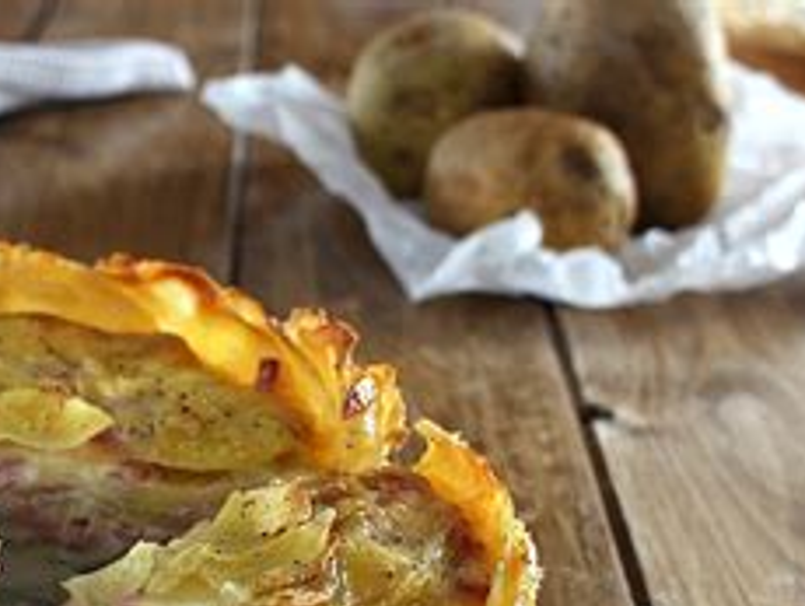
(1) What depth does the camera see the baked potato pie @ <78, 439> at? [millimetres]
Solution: Maybe 882 mm.
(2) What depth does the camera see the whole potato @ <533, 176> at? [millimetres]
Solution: Maybe 1138 mm.
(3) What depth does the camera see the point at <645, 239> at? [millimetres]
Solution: Maybe 1161 mm.
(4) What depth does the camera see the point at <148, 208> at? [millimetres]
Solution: Maybe 1253 mm.
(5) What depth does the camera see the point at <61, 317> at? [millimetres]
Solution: Maybe 944 mm.
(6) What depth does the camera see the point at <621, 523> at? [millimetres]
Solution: Maybe 975 mm.
